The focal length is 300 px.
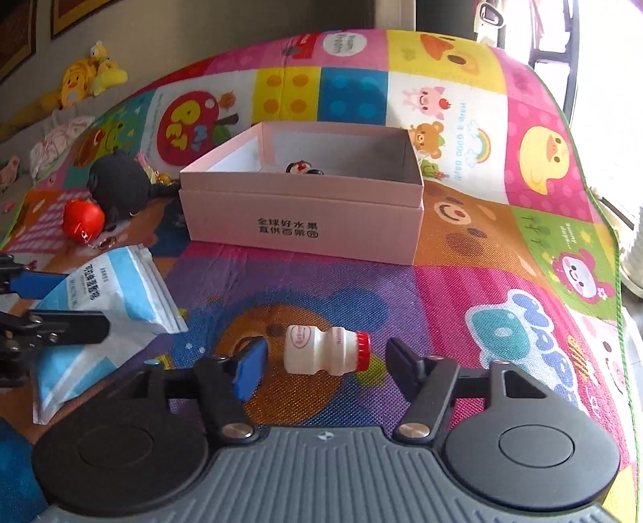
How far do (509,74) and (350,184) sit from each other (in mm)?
426

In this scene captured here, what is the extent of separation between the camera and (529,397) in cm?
6.5

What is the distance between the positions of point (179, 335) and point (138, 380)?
109mm

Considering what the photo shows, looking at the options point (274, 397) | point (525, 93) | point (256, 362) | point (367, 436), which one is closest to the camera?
point (367, 436)

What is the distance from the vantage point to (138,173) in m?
0.28

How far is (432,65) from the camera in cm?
36.0

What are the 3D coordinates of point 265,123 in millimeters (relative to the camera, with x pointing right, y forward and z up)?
(-80, 358, 194)

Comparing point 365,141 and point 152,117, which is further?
point 152,117

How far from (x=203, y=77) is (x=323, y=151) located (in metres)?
0.26

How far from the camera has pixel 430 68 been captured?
361mm

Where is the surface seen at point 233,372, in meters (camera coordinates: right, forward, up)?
(-0.029, 0.088, -0.032)

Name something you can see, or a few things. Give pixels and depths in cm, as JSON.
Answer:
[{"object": "little white plastic bottle", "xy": [326, 349], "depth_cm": 14.4}, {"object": "woven play mat", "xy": [461, 289], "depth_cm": 20.7}, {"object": "pink cardboard box", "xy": [306, 226], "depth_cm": 22.4}]

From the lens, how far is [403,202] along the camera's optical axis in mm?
200

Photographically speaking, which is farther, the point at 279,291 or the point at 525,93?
the point at 525,93

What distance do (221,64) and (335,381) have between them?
0.50 m

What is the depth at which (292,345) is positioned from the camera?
5.64 inches

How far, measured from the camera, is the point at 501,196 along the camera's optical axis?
389mm

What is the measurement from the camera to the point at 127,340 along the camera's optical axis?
14.6cm
